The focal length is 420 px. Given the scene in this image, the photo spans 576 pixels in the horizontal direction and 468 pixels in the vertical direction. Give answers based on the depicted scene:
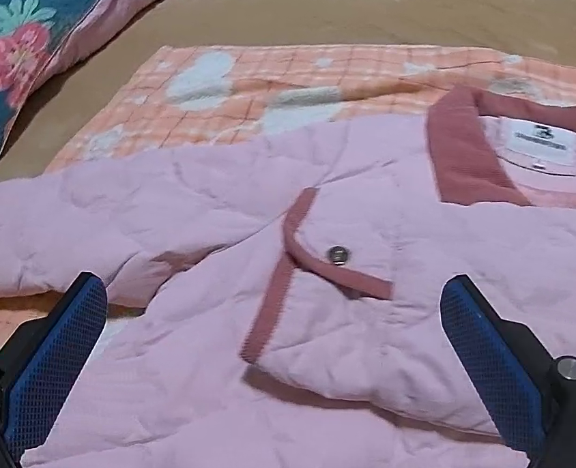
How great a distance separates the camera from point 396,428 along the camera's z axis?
8.51 inches

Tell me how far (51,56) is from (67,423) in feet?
1.831

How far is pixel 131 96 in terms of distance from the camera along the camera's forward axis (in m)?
0.529

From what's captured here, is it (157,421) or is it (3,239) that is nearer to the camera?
(157,421)

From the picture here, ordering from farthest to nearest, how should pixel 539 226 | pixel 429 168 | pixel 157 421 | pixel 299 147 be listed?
pixel 299 147 → pixel 429 168 → pixel 539 226 → pixel 157 421

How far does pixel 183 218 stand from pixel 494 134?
29.7 centimetres

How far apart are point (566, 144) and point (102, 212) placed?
0.438m

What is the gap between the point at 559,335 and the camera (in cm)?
19.8

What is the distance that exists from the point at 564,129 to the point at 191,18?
26.09 inches

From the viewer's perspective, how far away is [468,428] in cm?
19.7

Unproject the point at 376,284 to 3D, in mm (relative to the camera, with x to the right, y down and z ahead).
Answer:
(53, 31, 249)

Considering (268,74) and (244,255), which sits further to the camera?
(268,74)

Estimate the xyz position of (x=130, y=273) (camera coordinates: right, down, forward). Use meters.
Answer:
(-0.115, 0.032, 0.292)

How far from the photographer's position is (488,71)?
0.446 meters

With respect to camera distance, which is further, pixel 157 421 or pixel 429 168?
pixel 429 168

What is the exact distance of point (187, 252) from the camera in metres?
0.301

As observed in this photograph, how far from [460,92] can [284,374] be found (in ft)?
1.056

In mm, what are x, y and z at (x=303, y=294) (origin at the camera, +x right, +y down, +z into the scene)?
(9, 35, 243)

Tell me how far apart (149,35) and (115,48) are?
0.226 feet

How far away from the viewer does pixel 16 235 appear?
335mm

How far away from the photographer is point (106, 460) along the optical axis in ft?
0.680

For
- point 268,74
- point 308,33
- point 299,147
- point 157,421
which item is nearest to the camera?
point 157,421

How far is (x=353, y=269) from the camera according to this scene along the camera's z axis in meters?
0.255
